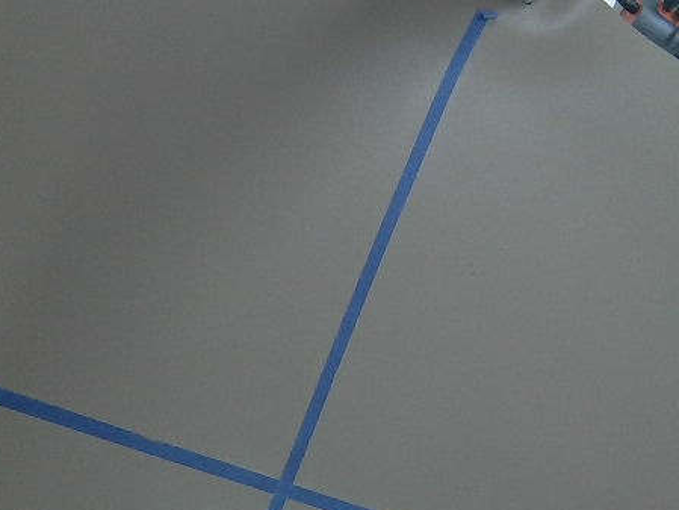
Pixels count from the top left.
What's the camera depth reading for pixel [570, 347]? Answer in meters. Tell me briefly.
Roughly 0.528 m from the viewpoint.
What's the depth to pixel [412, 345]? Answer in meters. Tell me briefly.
About 0.487 m.
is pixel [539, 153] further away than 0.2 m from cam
Yes.
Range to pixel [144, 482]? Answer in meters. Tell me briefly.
Estimated at 0.434 m.
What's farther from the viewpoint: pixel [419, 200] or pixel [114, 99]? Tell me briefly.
Pixel [419, 200] lies farther out.
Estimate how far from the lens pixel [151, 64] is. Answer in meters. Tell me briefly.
It's roughly 0.424 m from the lens.
